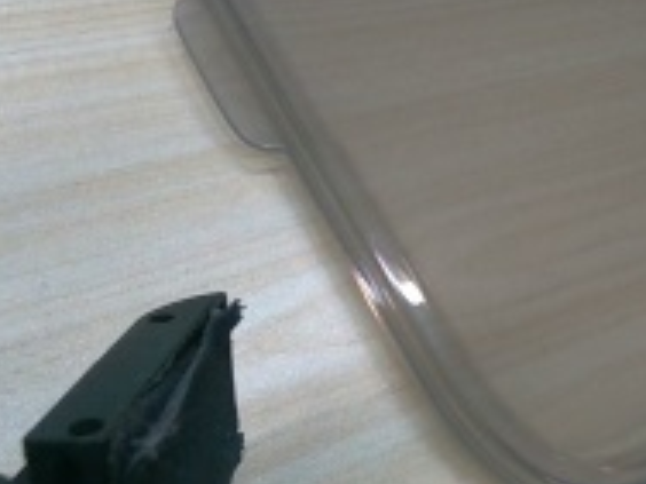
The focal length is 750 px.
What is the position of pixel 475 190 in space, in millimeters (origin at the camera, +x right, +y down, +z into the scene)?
(36, -12, 173)

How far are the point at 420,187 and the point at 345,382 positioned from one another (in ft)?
0.170

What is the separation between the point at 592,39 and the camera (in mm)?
216

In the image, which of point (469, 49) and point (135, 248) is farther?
point (469, 49)

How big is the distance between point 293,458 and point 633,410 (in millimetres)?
76

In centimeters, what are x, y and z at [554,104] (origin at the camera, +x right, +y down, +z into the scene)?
(6.2, -3.7, 19.6)

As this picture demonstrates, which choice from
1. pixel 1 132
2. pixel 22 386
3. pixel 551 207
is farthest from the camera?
pixel 551 207

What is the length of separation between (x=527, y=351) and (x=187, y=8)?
0.108 meters

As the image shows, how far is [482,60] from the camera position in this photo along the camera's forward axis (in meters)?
0.197

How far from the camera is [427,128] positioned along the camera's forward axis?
0.585ft

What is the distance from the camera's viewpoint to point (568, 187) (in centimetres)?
18.1

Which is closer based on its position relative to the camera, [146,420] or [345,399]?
[146,420]

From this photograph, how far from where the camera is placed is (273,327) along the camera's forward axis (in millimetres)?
141

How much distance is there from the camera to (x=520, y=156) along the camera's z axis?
7.18 inches

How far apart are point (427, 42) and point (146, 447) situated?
0.149 metres

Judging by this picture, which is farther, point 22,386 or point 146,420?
point 22,386

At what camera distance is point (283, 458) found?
0.129 meters

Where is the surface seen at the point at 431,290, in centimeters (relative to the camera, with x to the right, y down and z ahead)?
(2.3, 1.0, 15.5)

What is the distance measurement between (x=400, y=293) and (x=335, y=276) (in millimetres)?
14

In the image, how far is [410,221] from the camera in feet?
0.534

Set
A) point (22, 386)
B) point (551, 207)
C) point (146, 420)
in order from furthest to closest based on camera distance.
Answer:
point (551, 207) > point (22, 386) > point (146, 420)

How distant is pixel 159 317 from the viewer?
0.297 feet

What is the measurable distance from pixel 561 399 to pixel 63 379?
9.5 centimetres
